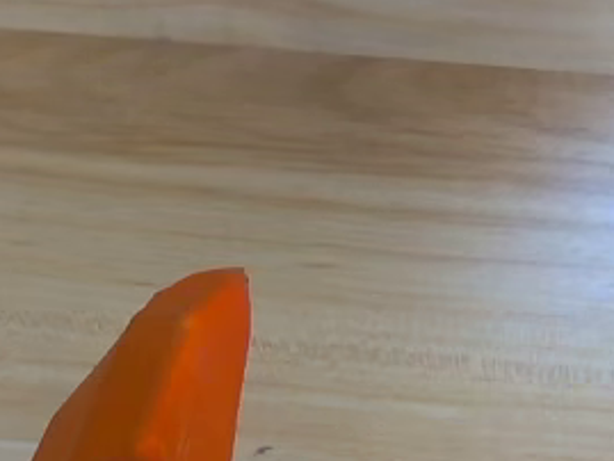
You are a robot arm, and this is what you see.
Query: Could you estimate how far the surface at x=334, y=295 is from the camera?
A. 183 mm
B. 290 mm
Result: B
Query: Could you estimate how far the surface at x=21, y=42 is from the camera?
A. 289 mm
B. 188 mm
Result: A
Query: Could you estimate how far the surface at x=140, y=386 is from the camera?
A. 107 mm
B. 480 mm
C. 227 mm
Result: A
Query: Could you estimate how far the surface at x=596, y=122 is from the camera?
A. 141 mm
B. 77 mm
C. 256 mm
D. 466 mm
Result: C
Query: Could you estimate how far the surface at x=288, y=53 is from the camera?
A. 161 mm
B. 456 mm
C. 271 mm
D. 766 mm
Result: C
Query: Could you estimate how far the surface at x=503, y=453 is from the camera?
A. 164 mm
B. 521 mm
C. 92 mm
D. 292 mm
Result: D
